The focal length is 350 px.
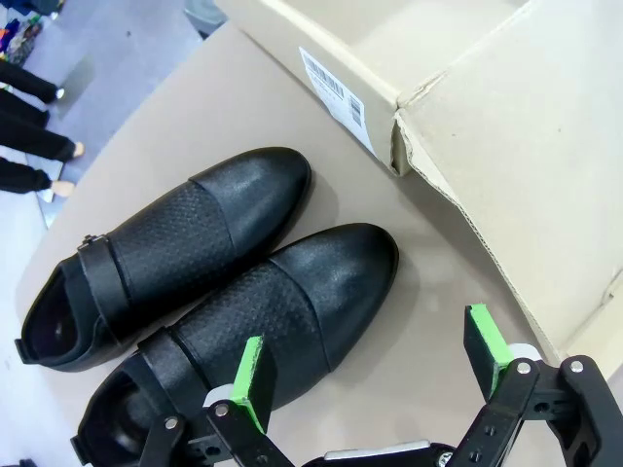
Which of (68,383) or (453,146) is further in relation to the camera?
(68,383)

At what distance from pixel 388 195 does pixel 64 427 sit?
451mm

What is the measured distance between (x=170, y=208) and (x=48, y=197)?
1922 millimetres

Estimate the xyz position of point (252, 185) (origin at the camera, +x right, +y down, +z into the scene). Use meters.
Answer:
(-0.041, -0.036, 0.232)

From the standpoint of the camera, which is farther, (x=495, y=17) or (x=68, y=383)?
(x=68, y=383)

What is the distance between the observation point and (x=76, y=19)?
1.77 meters

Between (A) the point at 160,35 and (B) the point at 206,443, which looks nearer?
(B) the point at 206,443

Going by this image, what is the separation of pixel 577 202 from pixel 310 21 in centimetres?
16.6

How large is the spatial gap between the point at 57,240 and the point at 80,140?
1.67m

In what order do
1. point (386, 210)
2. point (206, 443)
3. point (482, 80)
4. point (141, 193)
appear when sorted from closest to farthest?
point (206, 443), point (482, 80), point (386, 210), point (141, 193)

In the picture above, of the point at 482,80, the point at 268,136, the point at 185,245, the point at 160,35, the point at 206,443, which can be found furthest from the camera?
the point at 160,35

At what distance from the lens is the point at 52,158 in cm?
143.9

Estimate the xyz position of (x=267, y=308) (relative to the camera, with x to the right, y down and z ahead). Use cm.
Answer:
(-2.8, 4.2, 21.0)

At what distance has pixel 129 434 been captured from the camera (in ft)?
0.64

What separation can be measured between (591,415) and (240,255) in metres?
0.21

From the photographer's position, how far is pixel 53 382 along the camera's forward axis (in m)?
0.32

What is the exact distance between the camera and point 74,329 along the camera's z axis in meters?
0.20

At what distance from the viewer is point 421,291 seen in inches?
9.34

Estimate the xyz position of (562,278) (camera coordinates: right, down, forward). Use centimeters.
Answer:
(14.6, 2.3, 17.1)

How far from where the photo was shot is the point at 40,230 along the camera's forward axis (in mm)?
1569

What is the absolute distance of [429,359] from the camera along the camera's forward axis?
0.760ft

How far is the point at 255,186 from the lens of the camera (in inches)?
9.13

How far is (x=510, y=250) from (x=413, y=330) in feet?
0.34
